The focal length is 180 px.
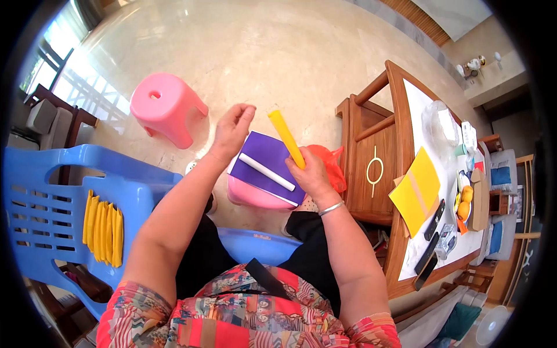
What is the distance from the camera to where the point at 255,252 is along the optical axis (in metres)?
0.49

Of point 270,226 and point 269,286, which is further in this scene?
point 270,226

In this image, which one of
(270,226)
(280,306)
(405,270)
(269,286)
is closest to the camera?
(280,306)

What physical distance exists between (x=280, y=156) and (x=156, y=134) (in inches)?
34.11

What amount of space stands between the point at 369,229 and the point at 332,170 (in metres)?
0.36

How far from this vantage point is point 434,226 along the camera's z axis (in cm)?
41.8

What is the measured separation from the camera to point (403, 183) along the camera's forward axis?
15.92 inches

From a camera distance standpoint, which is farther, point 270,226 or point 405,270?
point 270,226

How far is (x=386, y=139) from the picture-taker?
1.790 ft

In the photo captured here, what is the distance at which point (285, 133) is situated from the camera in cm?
38.1

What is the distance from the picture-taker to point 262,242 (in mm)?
524

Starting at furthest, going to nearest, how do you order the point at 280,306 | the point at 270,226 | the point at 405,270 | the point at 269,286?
the point at 270,226, the point at 405,270, the point at 269,286, the point at 280,306

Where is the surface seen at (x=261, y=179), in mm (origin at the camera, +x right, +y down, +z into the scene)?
(-49, 5, 587)

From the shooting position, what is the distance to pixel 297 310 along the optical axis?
0.729ft

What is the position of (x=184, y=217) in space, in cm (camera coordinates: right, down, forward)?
(-16.5, 7.0, 28.2)

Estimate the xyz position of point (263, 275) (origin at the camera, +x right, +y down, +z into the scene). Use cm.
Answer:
(-2.7, 19.1, 31.0)

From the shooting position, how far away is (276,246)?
0.53 metres

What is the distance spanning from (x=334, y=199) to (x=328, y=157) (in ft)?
1.65

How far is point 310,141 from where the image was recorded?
970 mm

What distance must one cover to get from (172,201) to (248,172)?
329 millimetres

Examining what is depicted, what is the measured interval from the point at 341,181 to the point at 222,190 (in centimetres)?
57.0

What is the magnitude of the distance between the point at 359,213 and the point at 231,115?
0.58 metres

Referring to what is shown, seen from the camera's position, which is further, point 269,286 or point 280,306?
point 269,286
